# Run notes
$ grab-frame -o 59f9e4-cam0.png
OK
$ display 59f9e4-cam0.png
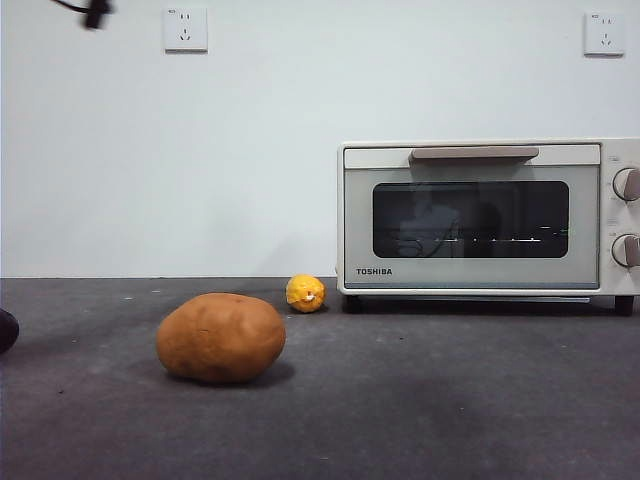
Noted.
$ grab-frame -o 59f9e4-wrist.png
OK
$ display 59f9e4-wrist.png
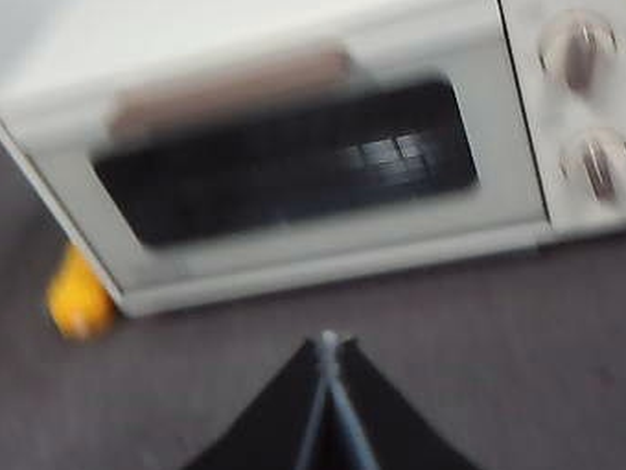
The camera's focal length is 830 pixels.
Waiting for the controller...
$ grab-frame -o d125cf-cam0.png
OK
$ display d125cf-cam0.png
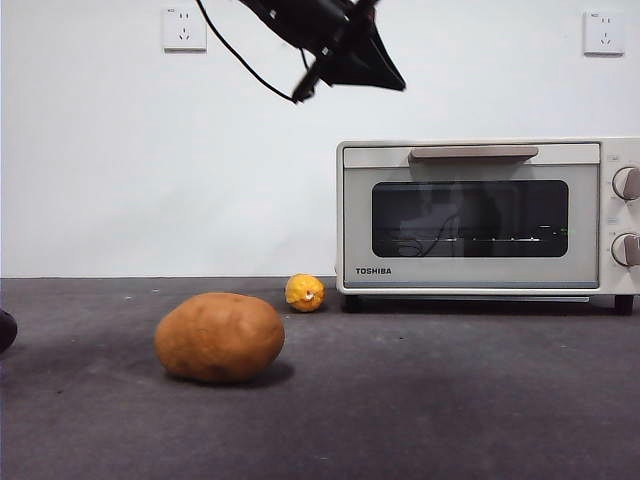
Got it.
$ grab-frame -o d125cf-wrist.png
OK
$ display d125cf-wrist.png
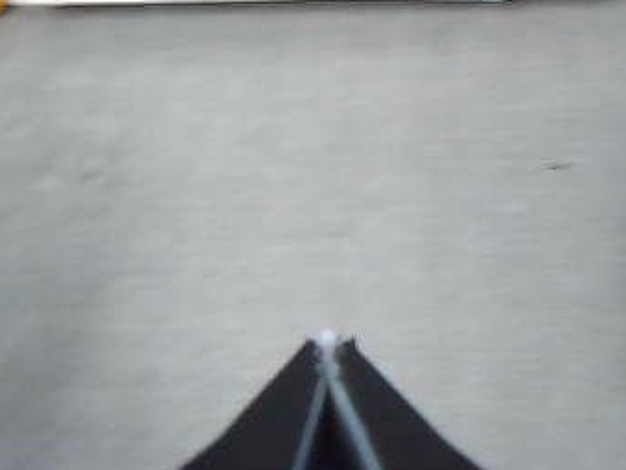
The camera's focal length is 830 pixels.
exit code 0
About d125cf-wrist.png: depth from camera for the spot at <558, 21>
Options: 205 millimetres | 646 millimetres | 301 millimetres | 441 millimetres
441 millimetres
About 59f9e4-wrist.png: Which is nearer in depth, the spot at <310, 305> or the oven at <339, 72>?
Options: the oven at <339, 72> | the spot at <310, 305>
the oven at <339, 72>
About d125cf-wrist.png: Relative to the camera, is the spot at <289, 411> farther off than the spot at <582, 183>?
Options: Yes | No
No
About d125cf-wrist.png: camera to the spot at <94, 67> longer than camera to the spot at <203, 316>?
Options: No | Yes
Yes
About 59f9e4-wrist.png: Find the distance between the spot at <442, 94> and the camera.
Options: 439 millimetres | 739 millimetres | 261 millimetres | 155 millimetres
439 millimetres
